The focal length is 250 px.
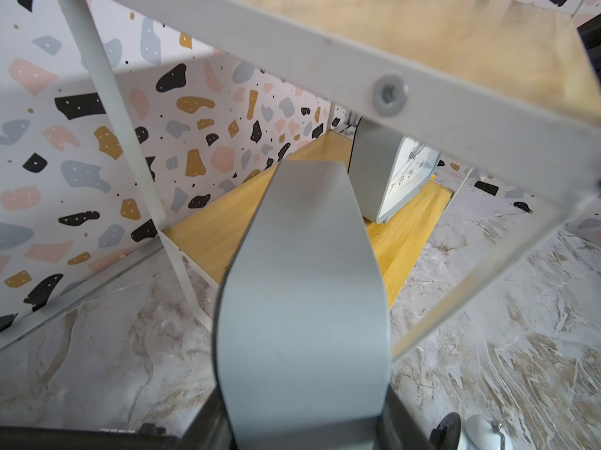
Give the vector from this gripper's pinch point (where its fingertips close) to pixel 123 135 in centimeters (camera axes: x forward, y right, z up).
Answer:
(7.0, -11.4, 10.7)

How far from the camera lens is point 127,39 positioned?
11.37 inches

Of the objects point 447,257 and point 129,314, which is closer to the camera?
point 129,314

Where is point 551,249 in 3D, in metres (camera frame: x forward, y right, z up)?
(0.522, 0.531, -0.048)

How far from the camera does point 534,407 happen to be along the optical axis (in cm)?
31.9

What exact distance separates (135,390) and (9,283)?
0.197m

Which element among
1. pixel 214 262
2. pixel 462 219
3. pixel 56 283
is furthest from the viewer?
pixel 462 219

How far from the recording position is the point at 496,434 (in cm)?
20.8

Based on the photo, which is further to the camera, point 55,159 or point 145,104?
point 145,104

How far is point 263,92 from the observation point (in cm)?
49.9

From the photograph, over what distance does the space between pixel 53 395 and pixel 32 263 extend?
0.493 feet

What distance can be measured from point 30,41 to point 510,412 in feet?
2.093

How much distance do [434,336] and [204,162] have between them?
1.502ft

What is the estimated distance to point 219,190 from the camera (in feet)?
1.689

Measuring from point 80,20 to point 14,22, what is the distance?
0.178 meters

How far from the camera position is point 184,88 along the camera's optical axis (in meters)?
0.365

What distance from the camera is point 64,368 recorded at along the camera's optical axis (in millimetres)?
288

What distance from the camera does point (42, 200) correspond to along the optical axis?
295 mm

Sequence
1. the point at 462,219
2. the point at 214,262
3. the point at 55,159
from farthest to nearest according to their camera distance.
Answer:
the point at 462,219
the point at 55,159
the point at 214,262

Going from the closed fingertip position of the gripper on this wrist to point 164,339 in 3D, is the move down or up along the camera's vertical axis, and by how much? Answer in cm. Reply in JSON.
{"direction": "down", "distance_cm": 8.4}

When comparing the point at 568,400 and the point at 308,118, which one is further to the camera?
the point at 308,118

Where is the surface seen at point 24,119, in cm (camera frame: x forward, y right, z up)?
(25.4, -27.0, 9.7)

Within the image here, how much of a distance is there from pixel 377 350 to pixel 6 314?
18.47 inches

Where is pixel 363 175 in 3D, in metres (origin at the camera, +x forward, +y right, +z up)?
(0.230, 0.057, 0.042)

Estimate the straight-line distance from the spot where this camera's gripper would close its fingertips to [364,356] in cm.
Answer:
4.3

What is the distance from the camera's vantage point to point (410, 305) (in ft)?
1.298

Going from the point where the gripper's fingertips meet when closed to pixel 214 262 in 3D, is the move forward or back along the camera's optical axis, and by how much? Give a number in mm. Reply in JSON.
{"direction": "forward", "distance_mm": 122}
